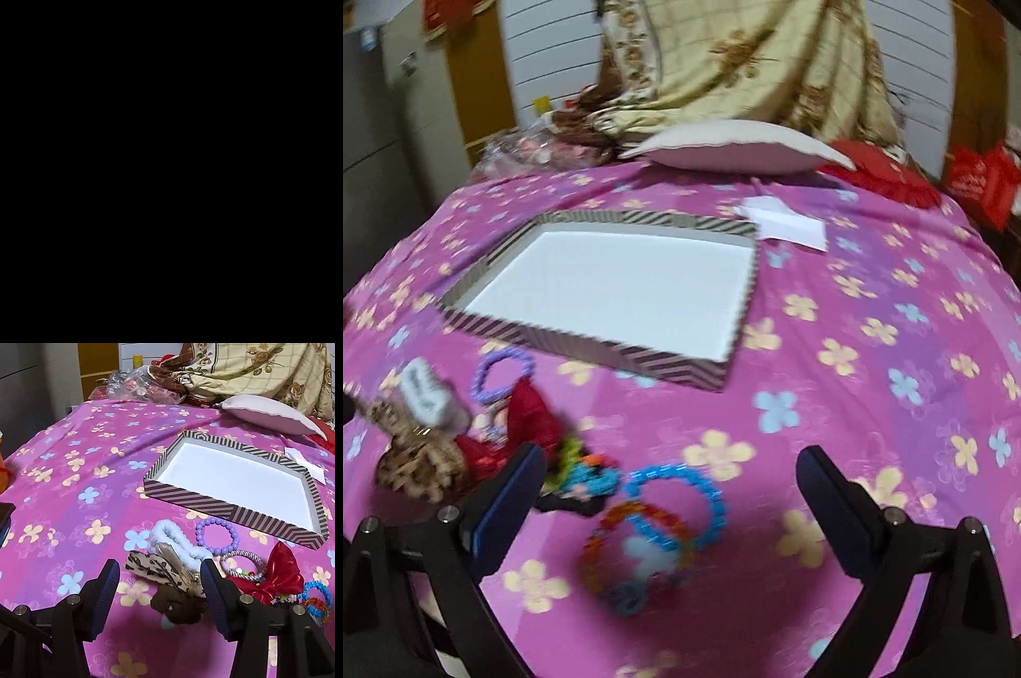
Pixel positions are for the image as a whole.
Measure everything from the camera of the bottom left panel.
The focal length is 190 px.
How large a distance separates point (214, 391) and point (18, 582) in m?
1.001

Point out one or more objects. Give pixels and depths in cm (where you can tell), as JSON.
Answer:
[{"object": "white fluffy scrunchie", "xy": [178, 539], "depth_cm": 21.2}, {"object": "draped floral cloth", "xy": [261, 350]}, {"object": "red bow", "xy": [279, 575], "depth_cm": 17.9}, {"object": "pale cushion", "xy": [266, 412], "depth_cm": 48.8}, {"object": "leopard hair tie", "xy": [157, 572]}, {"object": "white paper", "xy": [309, 464], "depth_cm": 40.9}]

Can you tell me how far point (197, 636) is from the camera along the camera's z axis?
0.561 feet

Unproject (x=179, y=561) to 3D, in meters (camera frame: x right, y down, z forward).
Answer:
(0.012, 0.051, 0.184)

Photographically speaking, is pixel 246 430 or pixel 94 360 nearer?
pixel 246 430

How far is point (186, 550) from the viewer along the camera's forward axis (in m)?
0.203

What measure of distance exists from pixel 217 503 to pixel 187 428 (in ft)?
1.095

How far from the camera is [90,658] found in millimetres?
144

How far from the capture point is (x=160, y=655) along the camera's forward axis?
0.155 m

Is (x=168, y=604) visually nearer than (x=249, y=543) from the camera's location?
Yes

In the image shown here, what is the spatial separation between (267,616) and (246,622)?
0.034 ft

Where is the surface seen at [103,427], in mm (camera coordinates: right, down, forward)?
(-205, -269, 539)

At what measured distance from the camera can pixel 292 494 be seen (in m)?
0.343

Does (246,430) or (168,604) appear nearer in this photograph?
(168,604)

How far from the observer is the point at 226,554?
238 mm

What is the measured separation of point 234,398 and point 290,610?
2.242ft

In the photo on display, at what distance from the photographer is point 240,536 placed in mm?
269

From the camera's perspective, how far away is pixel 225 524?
0.278 m
